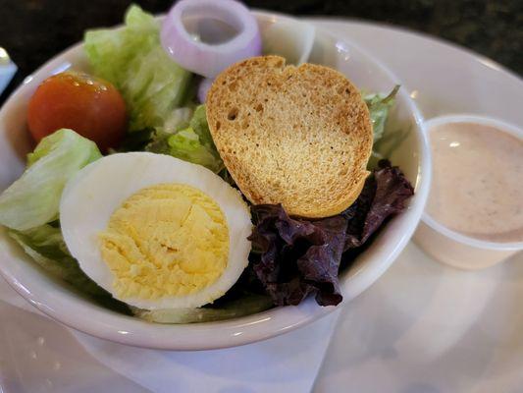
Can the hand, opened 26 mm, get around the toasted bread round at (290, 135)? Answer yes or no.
No
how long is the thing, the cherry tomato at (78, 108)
31 mm
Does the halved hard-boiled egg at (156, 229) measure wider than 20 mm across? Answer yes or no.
Yes
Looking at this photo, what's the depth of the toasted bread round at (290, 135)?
220 mm
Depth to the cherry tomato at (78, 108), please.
230 mm
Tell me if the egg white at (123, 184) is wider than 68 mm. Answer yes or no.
No
